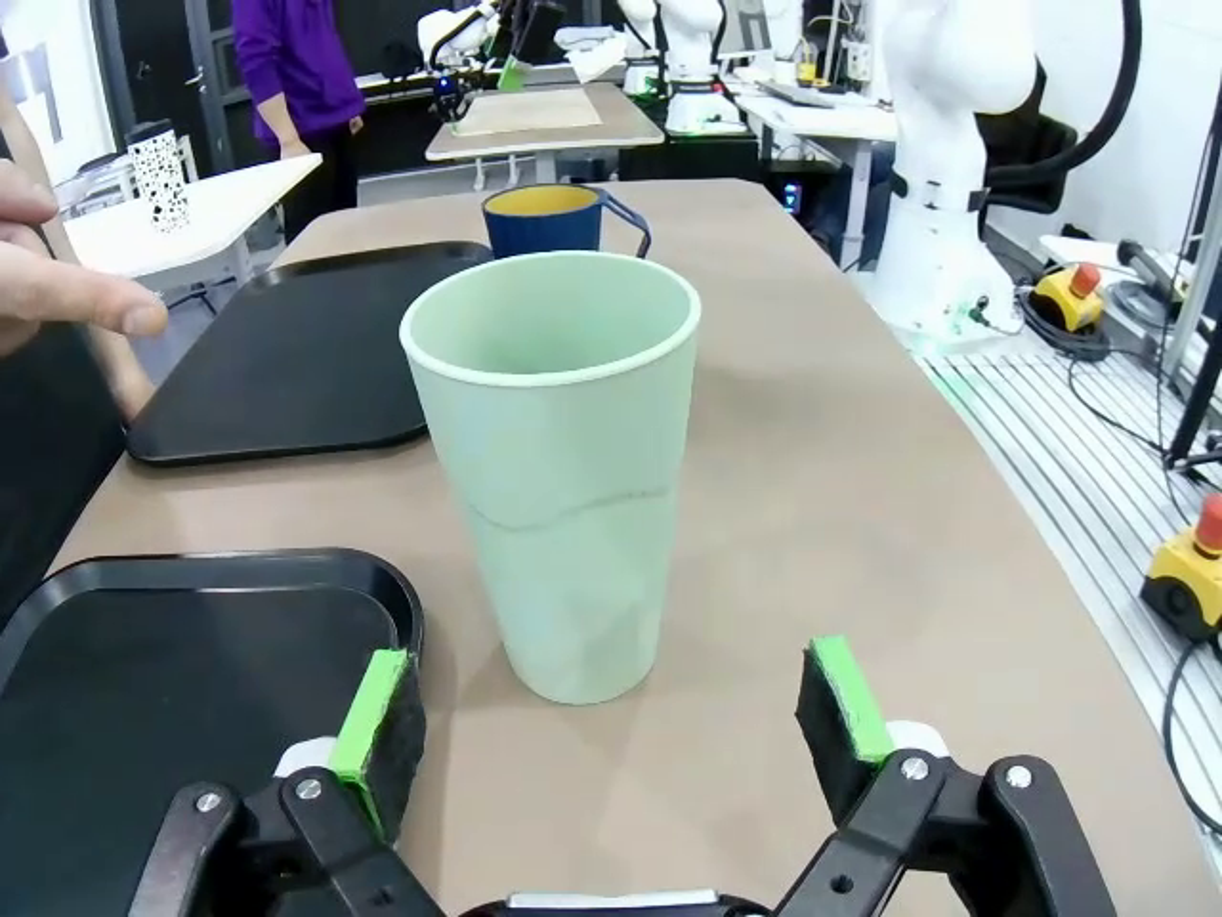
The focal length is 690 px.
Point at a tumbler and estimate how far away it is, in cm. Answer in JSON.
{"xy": [562, 497], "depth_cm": 18.4}
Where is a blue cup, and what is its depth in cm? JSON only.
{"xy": [554, 218], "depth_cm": 39.6}
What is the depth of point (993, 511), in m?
0.348
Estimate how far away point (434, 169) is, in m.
3.814
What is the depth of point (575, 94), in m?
2.214
